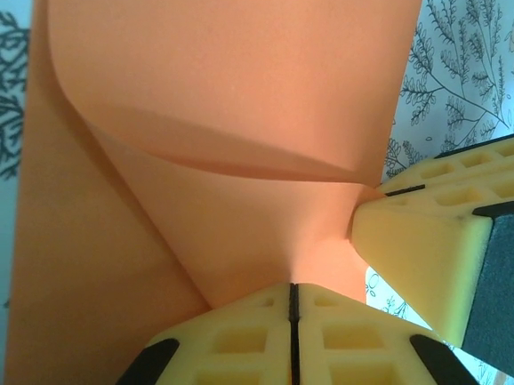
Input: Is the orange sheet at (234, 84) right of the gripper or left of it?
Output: left
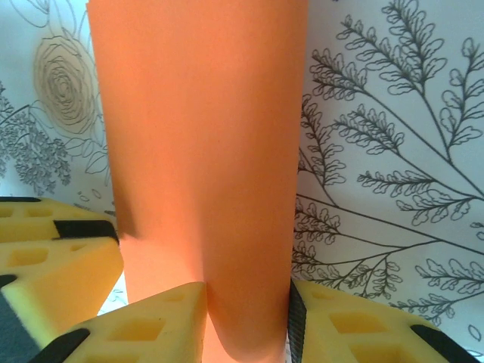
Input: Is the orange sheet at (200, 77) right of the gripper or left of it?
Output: left
